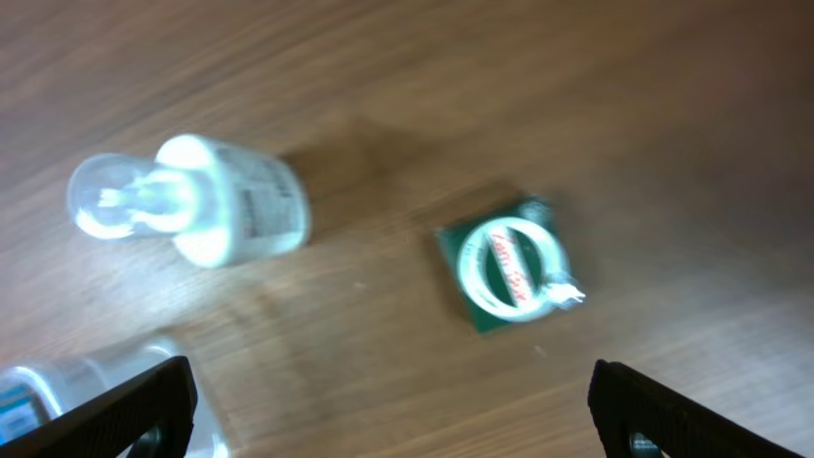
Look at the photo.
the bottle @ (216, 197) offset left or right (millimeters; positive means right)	-79
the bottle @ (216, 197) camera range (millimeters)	173
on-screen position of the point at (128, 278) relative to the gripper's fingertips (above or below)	above
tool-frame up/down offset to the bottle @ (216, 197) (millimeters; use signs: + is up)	+11
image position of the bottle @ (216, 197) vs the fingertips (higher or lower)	higher
